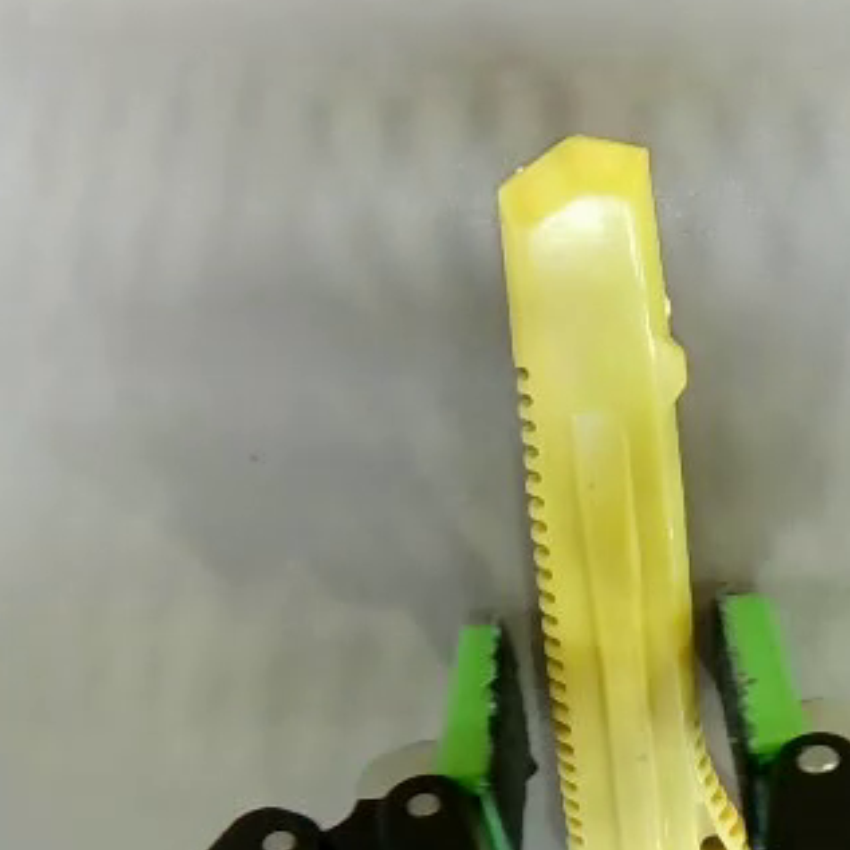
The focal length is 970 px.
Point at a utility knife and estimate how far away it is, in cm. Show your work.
Position in the image: (599, 400)
Endpoints: (536, 555), (687, 533)
Span in pixels = √((687 - 536)² + (555 - 533)²) = 153 px
Physical span ≈ 2.2 cm
Depth = focal length · physical span / span in pixels = 970 · 2.2 / 153 = 13.9 cm
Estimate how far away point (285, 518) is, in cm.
15.5
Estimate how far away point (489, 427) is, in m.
0.149
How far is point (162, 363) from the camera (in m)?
0.150
